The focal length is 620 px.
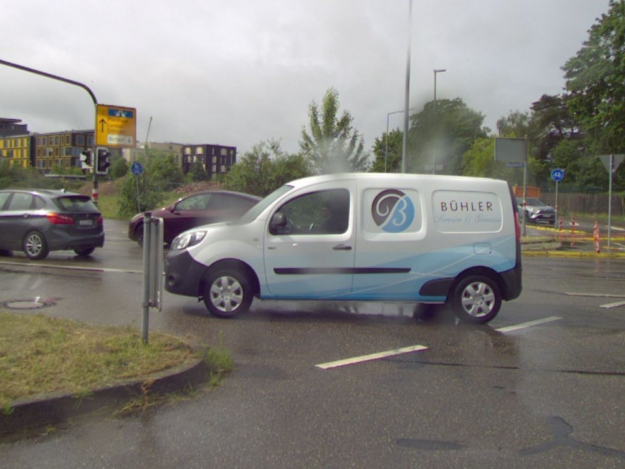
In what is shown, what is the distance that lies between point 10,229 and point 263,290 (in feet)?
27.9

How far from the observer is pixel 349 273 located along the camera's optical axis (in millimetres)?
7685

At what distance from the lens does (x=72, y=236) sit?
13.0 m

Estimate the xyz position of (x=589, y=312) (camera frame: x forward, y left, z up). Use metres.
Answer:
(8.85, -3.70, -1.00)

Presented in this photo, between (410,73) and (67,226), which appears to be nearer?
(67,226)

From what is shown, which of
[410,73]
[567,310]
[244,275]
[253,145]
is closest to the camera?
[244,275]

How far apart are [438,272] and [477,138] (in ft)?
252

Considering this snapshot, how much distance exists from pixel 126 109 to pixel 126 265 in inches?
474

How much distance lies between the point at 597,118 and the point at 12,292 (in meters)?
56.5

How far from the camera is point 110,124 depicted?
2231 cm

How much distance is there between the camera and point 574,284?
38.8 ft

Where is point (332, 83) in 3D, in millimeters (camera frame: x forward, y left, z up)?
(29604, -915, 6961)

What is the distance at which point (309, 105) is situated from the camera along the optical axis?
2961 cm

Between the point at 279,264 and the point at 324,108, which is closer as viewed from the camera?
the point at 279,264

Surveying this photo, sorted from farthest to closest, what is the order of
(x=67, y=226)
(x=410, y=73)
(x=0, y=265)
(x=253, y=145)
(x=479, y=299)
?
(x=253, y=145), (x=410, y=73), (x=67, y=226), (x=0, y=265), (x=479, y=299)

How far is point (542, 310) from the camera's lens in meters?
8.89

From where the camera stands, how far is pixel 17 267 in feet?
38.3

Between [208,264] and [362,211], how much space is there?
79.0 inches

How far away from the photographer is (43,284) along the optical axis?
9.58 meters

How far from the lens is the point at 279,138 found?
29.6 meters

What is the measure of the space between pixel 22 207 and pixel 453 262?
34.3 ft

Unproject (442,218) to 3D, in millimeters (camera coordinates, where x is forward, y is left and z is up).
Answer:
(7865, -1582, 199)
